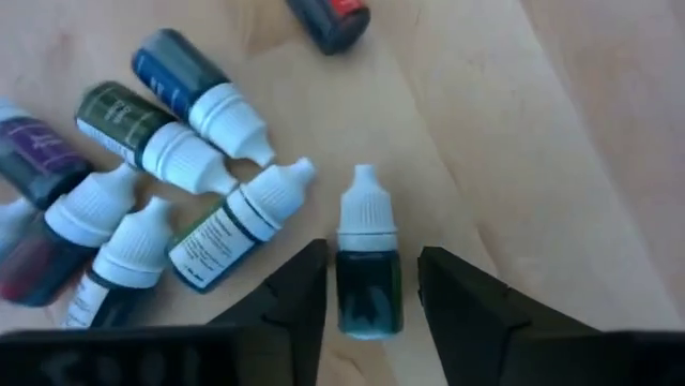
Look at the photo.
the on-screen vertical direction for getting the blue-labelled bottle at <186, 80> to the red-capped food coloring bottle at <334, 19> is up
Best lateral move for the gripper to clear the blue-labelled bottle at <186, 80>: right.
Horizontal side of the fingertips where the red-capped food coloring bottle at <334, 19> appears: left
